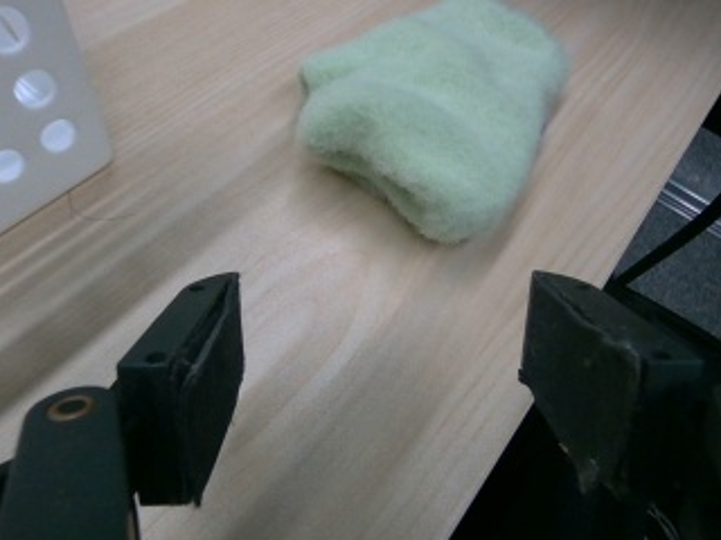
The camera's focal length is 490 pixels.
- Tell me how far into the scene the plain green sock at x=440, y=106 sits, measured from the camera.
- around 15 cm
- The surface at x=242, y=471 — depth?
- around 11 cm
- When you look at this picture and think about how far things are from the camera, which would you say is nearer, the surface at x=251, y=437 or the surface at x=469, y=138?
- the surface at x=251, y=437
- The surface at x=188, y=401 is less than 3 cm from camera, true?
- no
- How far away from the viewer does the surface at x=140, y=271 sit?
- around 13 cm
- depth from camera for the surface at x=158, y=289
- around 13 cm
